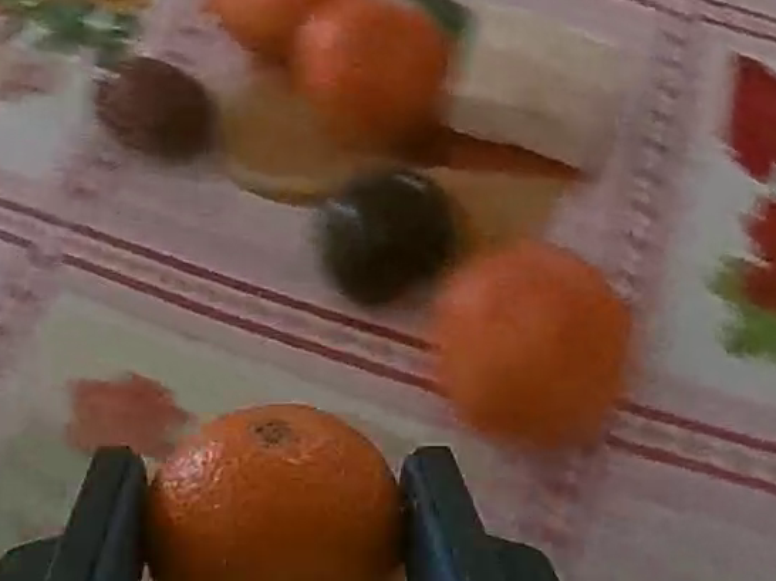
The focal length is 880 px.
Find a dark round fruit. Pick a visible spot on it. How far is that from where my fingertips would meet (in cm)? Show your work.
Where the fingertips would meet: at (269, 486), depth ≈ 12.9 cm
Dark round fruit: at (391, 225), depth ≈ 16.4 cm
Forward = object depth - fingertip depth = 16.4 - 12.9 = 3.5 cm
Right of the fingertips ≈ 2.3 cm
Down from the fingertips ≈ -4.0 cm
Distance = sqrt(forward^2 + right^2 + down^2) = sqrt(3.5^2 + 2.3^2 + (-4.0)^2) = 5.8 cm
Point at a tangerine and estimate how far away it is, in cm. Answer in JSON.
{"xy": [272, 526], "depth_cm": 10.4}
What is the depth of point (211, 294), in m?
0.183
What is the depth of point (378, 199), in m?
0.166
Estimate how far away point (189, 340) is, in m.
0.178
